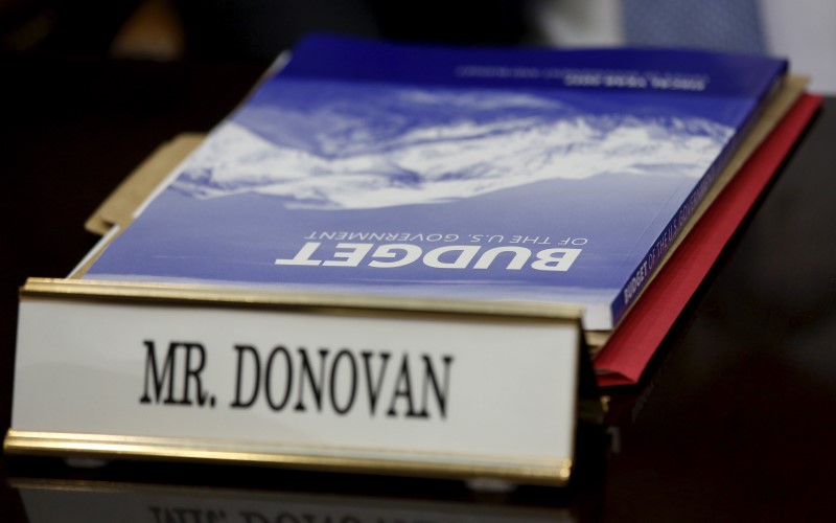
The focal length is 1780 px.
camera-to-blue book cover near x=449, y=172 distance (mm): 719
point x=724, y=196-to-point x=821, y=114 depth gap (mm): 121
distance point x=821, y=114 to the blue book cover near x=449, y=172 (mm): 227
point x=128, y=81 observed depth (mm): 945
